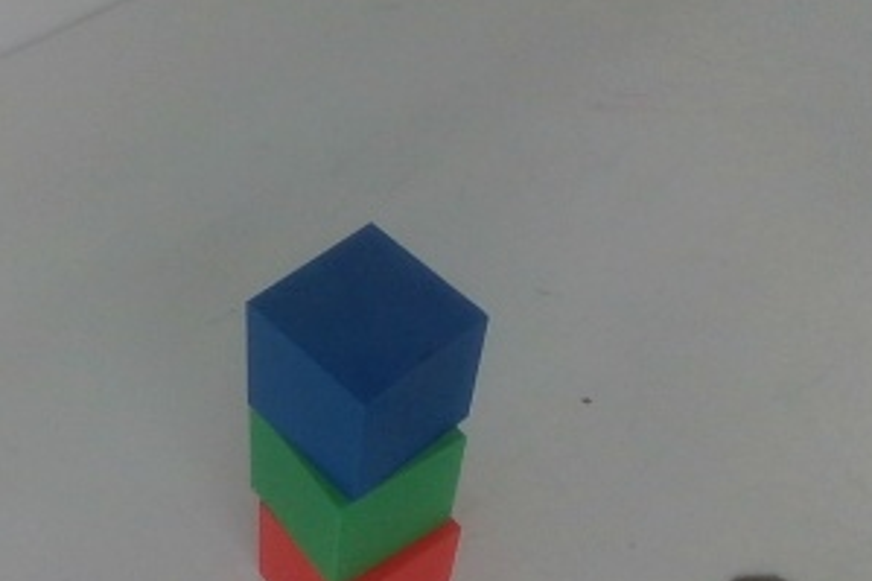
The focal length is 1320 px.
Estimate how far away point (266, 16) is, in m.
0.715
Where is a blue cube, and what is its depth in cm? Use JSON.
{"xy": [368, 328], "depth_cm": 36.8}
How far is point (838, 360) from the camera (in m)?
0.558
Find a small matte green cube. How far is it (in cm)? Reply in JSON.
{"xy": [348, 532], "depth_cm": 40.7}
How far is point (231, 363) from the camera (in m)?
0.570
